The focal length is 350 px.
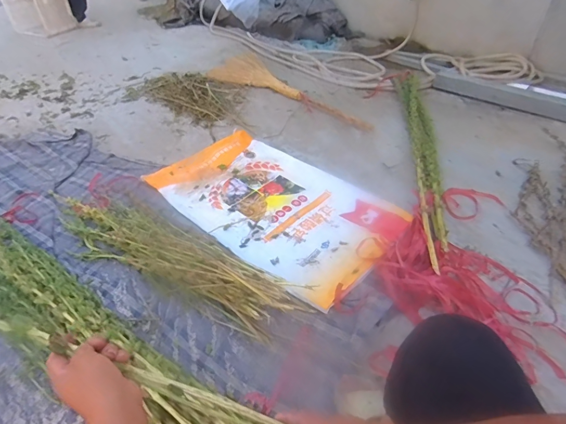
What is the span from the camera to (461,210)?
127.7 centimetres

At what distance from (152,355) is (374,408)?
489 millimetres

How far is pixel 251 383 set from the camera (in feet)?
2.70

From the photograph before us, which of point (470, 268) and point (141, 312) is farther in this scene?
point (470, 268)

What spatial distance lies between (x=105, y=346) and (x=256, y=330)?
0.55 meters

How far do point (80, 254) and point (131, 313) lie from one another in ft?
1.02

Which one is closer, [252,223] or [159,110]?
[252,223]

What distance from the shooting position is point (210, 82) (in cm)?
218.4

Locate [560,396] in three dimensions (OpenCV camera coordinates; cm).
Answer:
(61.7, 41.1, 79.4)

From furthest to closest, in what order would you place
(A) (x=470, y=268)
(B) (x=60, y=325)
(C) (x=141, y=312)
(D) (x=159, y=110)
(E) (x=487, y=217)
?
(D) (x=159, y=110) → (E) (x=487, y=217) → (A) (x=470, y=268) → (C) (x=141, y=312) → (B) (x=60, y=325)

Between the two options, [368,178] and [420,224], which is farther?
[368,178]

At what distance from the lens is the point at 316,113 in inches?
74.08

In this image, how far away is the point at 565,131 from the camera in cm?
177.9

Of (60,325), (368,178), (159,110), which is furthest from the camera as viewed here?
(159,110)

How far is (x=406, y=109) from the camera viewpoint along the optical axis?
1887 mm

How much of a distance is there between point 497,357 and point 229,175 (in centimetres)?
116.1

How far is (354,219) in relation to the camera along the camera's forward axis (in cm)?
125.6

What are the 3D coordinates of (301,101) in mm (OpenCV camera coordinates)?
(102, -622, 1976)

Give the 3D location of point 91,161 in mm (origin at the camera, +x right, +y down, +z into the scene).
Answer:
(-836, -219, 1530)

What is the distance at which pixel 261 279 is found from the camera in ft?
2.91

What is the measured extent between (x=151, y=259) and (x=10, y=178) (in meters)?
0.90

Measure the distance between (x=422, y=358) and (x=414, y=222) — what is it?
30.01 inches

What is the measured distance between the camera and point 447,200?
1.28 m
